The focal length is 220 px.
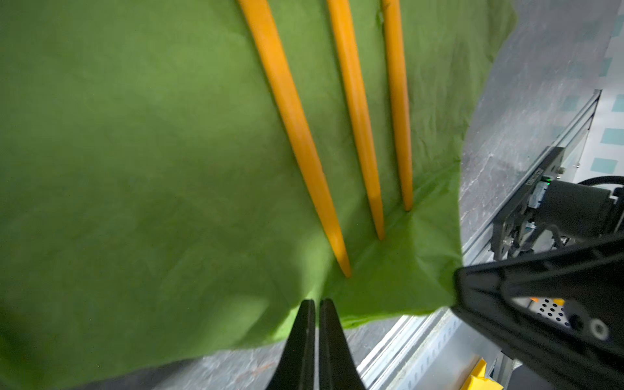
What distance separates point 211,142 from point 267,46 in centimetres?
3.1

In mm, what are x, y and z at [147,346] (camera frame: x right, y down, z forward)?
(-55, 48, 71)

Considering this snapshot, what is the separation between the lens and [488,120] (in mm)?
178

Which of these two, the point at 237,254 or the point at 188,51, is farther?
the point at 237,254

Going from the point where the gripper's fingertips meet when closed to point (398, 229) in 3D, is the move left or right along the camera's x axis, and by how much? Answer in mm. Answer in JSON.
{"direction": "right", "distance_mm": 47}

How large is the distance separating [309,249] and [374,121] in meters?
0.064

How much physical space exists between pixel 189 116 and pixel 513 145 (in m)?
0.288

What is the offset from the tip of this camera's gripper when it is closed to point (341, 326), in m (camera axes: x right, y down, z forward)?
(0.009, -0.006, -0.018)

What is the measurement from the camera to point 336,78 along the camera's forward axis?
85mm

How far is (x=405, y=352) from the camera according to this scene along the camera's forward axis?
208mm

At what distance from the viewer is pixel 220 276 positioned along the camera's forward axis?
0.261ft

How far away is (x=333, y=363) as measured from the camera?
0.062m

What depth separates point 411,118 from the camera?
116 mm

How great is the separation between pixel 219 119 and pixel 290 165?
0.029 meters

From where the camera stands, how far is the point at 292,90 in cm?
7.1

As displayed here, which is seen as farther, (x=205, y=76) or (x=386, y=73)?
(x=386, y=73)

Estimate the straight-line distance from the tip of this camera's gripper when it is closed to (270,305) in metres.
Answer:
0.019

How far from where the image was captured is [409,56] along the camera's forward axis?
0.102 metres

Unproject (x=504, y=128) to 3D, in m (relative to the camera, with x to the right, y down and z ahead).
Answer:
(0.173, -0.051, 0.200)

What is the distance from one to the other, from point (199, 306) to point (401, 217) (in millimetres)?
108

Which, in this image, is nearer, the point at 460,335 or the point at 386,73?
the point at 386,73

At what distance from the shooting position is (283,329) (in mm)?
105

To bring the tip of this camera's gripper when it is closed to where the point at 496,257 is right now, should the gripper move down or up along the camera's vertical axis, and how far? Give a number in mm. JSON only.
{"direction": "down", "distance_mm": 32}

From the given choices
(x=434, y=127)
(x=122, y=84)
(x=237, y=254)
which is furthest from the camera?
(x=434, y=127)

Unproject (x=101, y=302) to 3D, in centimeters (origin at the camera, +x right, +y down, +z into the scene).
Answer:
(-6.0, 3.0, 6.0)

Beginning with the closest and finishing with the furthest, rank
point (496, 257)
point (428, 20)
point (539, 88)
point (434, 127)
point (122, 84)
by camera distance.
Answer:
point (122, 84) → point (428, 20) → point (434, 127) → point (539, 88) → point (496, 257)

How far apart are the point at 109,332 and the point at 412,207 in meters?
0.136
